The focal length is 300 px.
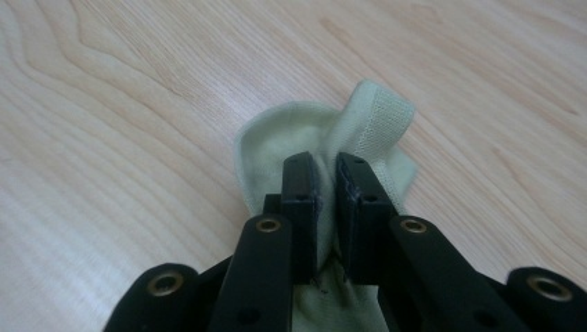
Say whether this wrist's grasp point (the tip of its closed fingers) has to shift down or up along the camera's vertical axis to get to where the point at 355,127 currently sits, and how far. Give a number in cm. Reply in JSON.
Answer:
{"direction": "up", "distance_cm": 2.0}

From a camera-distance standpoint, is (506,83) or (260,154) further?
(506,83)

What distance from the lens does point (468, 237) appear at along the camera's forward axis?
134mm

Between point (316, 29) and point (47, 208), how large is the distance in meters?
0.155

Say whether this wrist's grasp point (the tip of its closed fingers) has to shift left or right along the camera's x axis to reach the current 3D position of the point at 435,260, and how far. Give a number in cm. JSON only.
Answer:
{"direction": "right", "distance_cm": 2.0}

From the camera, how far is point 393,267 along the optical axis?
0.069m

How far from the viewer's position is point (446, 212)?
137mm

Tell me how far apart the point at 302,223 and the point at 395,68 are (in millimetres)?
125

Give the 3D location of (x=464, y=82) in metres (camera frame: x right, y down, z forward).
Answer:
(0.097, -0.047, 0.169)

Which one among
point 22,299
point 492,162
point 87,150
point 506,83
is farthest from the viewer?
point 506,83

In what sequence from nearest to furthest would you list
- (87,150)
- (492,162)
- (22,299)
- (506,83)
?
(22,299) → (87,150) → (492,162) → (506,83)

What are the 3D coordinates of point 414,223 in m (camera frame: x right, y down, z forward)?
(0.030, 0.014, 0.073)

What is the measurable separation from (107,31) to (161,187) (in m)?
0.093

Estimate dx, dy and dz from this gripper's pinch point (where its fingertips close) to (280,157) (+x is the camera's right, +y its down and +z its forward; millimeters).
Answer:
(-14, -10, 4)

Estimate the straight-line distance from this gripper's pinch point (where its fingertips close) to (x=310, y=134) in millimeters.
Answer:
21

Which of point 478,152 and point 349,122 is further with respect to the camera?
point 478,152

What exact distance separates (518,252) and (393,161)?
0.236 ft

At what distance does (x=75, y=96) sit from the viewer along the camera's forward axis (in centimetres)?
13.8

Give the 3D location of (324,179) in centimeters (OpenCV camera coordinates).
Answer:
(1.0, 0.4, 9.9)

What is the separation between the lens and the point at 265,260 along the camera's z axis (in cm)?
6.1

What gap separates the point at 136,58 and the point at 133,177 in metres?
0.064

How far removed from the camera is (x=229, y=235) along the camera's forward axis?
4.82 inches

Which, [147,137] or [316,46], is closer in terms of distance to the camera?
[147,137]

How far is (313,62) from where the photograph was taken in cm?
16.2

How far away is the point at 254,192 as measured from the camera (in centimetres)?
11.1

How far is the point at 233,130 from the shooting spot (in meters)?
0.141

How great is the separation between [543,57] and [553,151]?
0.223 ft
